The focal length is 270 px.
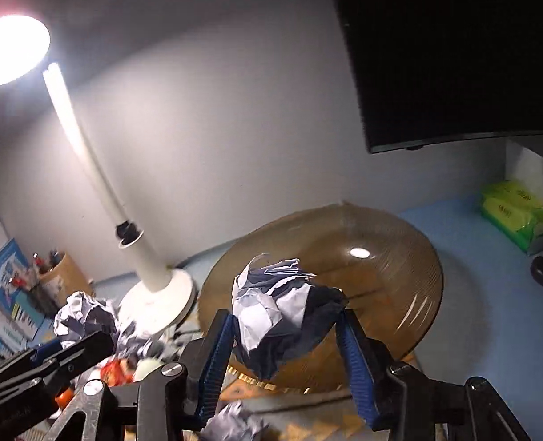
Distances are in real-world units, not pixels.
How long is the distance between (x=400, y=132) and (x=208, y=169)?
0.281m

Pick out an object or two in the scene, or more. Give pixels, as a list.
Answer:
- dark monitor (480, 33)
- green tissue pack (520, 211)

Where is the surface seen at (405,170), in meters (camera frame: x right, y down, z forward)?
(0.223, -0.087, 0.417)

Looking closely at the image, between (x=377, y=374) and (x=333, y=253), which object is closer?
(x=377, y=374)

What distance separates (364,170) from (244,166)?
19.0 cm

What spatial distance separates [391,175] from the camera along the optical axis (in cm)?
42.2

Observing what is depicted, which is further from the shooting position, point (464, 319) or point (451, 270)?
point (451, 270)

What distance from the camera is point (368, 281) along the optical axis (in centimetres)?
33.4

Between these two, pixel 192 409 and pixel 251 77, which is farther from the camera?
pixel 251 77

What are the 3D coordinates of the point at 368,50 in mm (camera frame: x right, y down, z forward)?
(99, -184, 239)

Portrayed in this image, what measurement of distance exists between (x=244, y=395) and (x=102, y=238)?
0.409 meters

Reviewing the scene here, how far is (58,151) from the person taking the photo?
0.380 m

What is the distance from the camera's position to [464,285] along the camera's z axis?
282mm

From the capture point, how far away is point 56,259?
424 mm

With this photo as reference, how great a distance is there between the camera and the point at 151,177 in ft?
1.372

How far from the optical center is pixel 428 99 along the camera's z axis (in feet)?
0.843

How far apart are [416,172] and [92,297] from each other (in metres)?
0.689

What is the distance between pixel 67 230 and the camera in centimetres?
45.9
